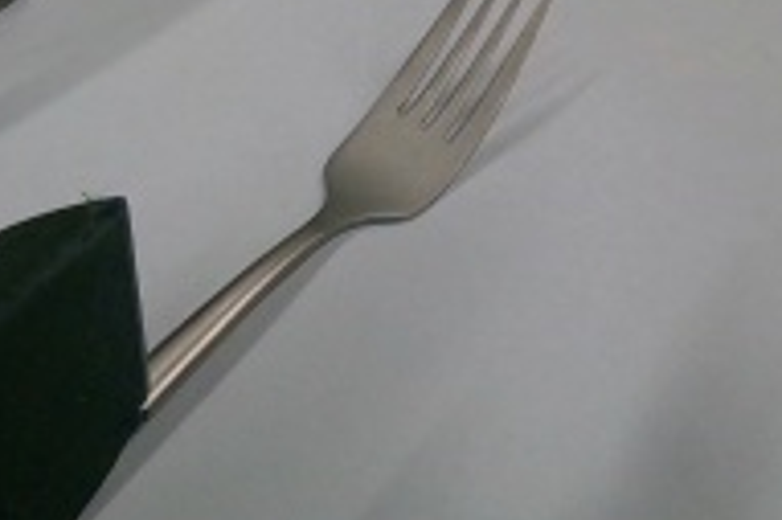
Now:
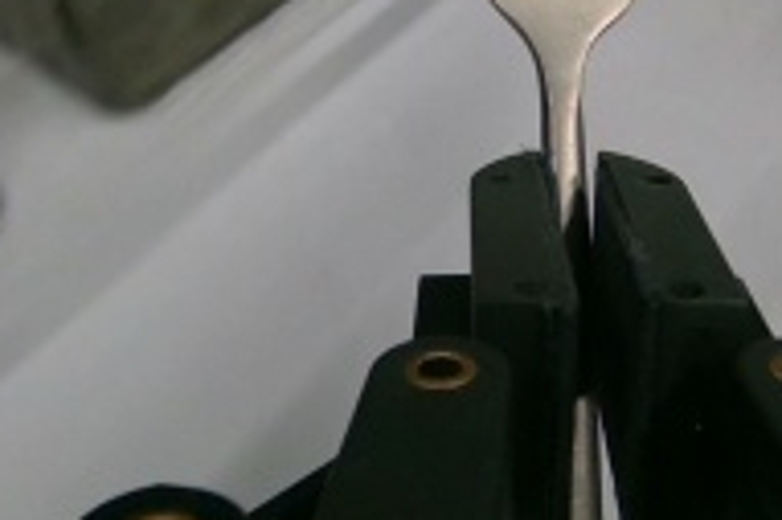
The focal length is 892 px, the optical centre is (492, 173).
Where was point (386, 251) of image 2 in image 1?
[392, 37]
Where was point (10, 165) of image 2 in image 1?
out of view
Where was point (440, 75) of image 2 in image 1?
out of view
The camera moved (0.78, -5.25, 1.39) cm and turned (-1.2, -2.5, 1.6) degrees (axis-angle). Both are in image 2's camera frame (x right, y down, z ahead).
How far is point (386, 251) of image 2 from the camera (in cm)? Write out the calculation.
Match in image 1: (392, 37)
Lens distortion: small
Without the rotation = (392, 37) rotated by (1.2, 2.5, -1.6) degrees = (427, 21)
Shift in y = 21 − 251 = -230 px
Pixels from centre = 21 − 173 = -152 px
Depth = (focal length × move down − pixels from centre × move ahead) ÷ shift = (892 × (-5.25) − (-152) × 1.39) ÷ (-230) = (-4683 − (-211.28)) ÷ (-230) = -4471.72 ÷ (-230) = 19.4 cm
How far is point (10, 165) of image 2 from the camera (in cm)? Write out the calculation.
Match in image 1: out of view, so can't triangulate
Depth ≈ 20.2 cm
